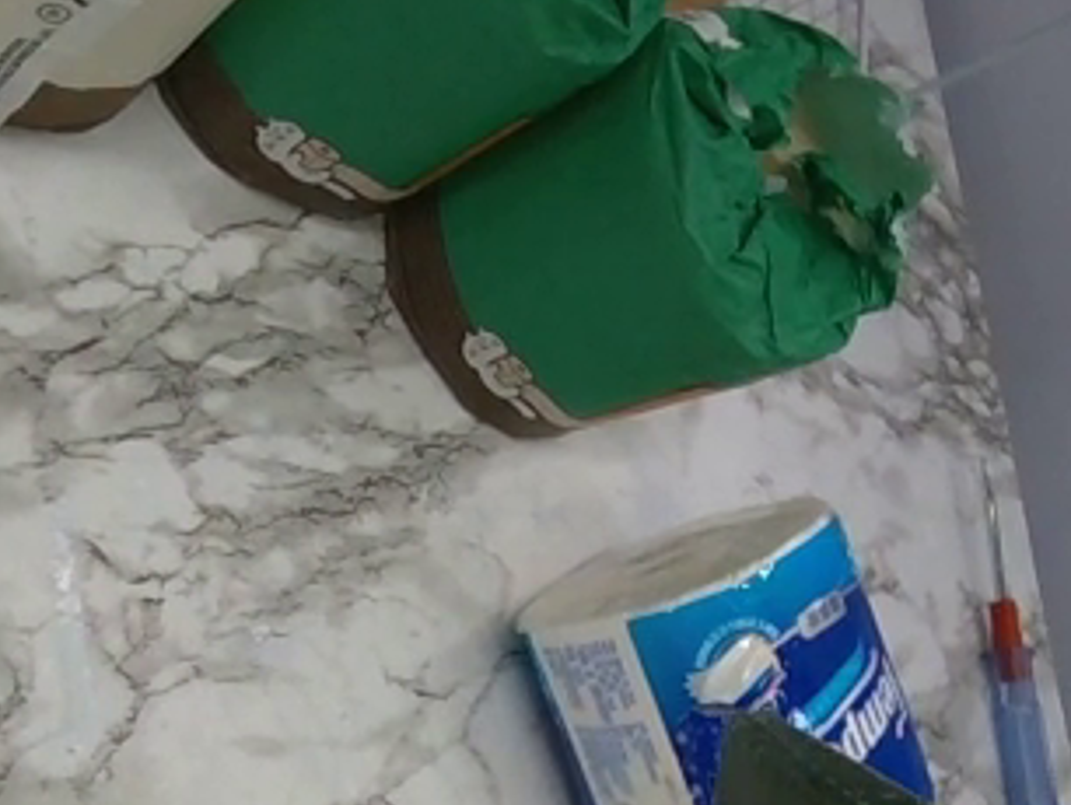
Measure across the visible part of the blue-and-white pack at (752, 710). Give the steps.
True size ~ 10.6 cm
Endpoints: (572, 772), (890, 664)
Size in the image = sqrt((890 - 572)**2 + (772 - 664)**2) = 336 px
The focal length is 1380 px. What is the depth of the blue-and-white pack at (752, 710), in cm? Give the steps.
Depth = focal length * true size / size in the image = 1380 * 10.6 / 336 = 43.5 cm
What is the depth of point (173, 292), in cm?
41.0
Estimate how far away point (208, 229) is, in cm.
42.3
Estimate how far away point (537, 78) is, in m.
0.374
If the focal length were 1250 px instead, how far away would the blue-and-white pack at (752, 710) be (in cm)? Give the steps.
Depth = focal length * true size / size in the image = 1250 * 10.6 / 336 = 39.4 cm
